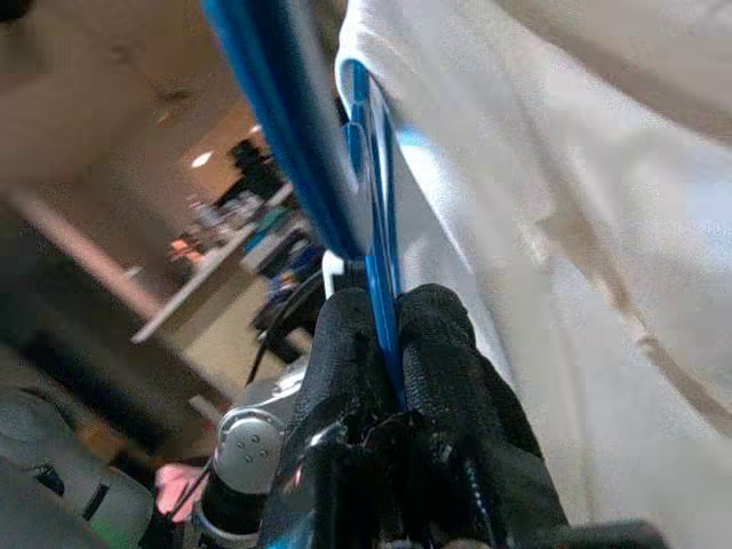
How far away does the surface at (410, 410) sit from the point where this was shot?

Estimated at 64 mm.

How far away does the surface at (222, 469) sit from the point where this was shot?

Estimated at 330 mm.

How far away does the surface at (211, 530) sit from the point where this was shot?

Estimated at 328 mm.

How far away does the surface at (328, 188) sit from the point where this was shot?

Estimated at 78 mm.

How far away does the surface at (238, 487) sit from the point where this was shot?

Estimated at 331 mm.

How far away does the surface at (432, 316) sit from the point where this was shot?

Estimated at 79 mm.

